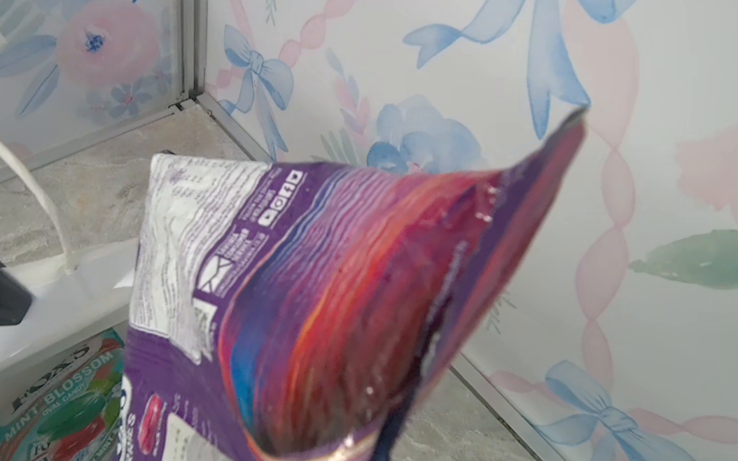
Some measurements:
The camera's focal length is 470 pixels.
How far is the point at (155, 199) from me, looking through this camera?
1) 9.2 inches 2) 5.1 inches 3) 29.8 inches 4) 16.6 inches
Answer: 2
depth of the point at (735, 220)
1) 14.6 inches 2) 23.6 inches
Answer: 1
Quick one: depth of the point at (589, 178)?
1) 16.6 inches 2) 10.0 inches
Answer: 1
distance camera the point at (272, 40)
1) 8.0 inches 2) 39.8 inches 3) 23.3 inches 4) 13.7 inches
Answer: 3
